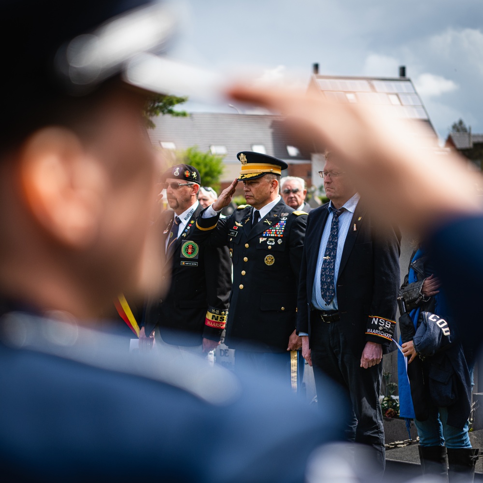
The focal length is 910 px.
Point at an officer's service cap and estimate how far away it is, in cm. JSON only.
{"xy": [259, 165], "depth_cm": 478.9}
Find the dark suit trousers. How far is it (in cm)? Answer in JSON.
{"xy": [350, 383], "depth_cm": 409.1}
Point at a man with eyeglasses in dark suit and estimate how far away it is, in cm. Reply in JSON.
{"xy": [350, 302], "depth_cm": 406.2}
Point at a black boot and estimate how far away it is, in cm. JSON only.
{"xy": [433, 460], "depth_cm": 415.6}
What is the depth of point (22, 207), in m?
2.13
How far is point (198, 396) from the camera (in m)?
2.09
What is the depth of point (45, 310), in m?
2.14
